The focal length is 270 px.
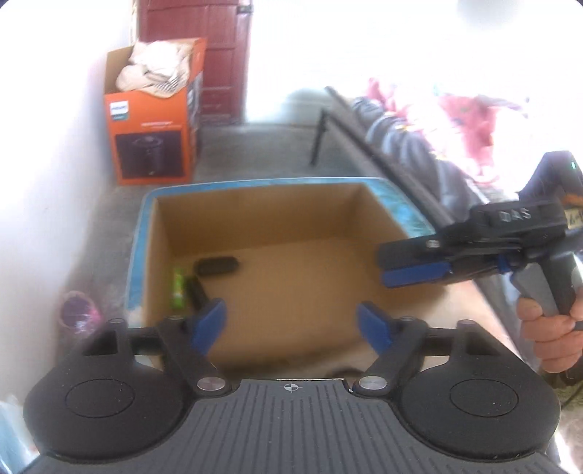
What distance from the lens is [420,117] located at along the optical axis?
2.723 ft

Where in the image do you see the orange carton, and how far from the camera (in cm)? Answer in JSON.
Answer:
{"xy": [153, 138], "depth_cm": 110.8}

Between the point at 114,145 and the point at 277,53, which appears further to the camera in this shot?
the point at 277,53

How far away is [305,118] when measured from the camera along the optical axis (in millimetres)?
2026

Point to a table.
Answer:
[396, 197]

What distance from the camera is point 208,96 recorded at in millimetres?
1713

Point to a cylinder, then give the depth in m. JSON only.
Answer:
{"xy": [194, 291], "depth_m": 0.332}

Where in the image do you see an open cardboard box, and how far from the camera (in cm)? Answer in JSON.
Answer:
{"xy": [254, 204], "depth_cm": 37.6}

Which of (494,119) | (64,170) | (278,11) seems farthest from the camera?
(278,11)

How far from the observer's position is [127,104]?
955mm

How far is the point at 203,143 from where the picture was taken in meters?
1.654

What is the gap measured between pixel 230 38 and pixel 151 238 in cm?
183.0

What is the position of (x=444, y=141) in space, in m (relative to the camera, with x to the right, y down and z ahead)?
(0.499, -0.324, 0.757)

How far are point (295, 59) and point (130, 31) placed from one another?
1.207 m

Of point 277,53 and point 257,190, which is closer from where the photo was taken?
point 257,190

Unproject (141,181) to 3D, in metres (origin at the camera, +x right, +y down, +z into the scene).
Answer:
(-0.793, -0.311, 1.255)

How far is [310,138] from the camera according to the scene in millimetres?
1883

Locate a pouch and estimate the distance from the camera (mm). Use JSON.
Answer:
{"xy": [217, 265], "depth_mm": 374}

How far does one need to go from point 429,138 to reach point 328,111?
2.220 feet

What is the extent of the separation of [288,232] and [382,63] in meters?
2.083

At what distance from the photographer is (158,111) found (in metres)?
1.015

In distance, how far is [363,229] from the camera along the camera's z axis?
428mm
